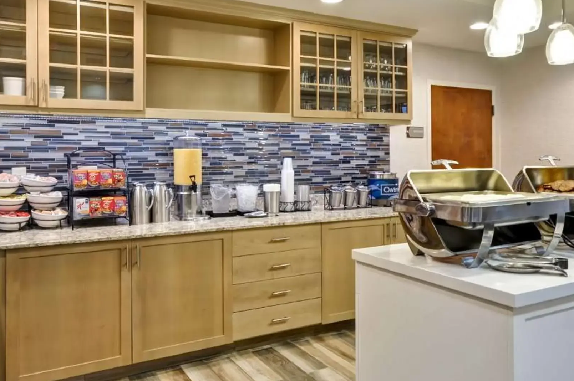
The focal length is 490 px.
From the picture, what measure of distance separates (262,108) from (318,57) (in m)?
0.60

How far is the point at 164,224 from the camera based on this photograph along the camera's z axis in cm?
312

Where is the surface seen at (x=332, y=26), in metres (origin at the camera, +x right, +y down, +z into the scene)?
(0.36, -1.30, 3.76)

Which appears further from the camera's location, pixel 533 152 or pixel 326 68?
pixel 533 152

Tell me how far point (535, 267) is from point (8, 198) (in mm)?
2662

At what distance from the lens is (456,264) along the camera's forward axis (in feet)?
6.03

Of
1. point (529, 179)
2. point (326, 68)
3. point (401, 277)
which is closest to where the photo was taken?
point (401, 277)

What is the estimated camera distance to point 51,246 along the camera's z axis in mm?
2579

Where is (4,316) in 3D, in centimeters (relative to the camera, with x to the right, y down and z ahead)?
(-144, 63, 250)

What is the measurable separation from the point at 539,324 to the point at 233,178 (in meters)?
2.55

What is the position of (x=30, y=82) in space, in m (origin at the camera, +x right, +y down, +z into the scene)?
(-1.46, -0.62, 2.71)

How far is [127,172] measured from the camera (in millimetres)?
3350

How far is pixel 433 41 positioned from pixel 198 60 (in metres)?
2.38

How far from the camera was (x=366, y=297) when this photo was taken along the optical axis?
2106 mm

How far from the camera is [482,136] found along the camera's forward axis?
514 cm

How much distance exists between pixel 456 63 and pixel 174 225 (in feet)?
11.1

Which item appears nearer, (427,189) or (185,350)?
(427,189)

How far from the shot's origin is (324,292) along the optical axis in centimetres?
349

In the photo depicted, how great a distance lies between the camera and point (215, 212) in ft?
11.3

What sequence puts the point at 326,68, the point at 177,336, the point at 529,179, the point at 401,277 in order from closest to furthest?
the point at 401,277, the point at 529,179, the point at 177,336, the point at 326,68

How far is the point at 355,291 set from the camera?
7.68 ft

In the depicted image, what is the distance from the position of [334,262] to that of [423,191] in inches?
63.3
